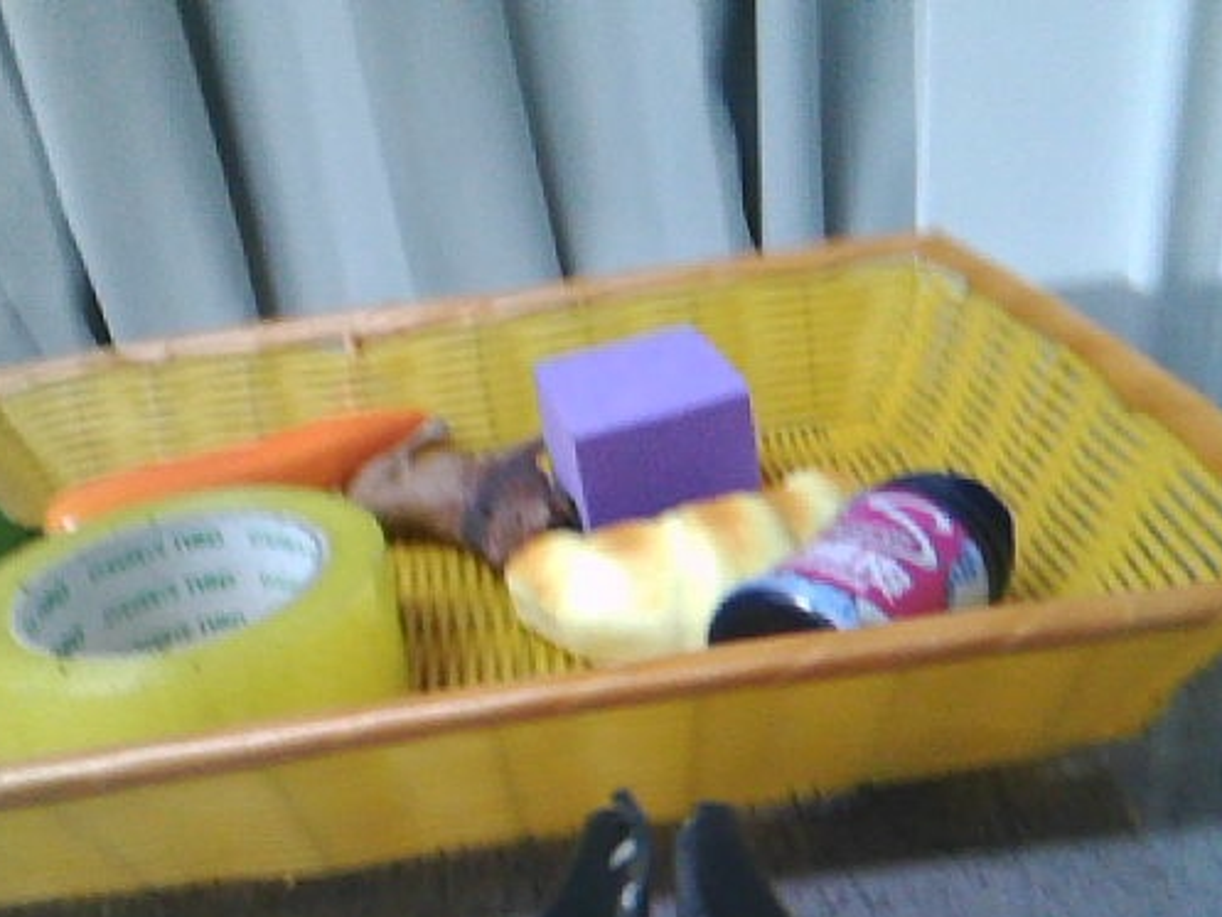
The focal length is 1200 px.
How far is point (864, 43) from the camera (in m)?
0.607
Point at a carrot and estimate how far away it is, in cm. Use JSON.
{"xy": [323, 453], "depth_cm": 44.1}
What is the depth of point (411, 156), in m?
0.598
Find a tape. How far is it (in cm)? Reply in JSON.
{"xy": [197, 613], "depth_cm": 37.2}
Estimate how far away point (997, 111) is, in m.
0.614
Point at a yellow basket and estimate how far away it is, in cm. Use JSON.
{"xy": [891, 355], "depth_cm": 47.5}
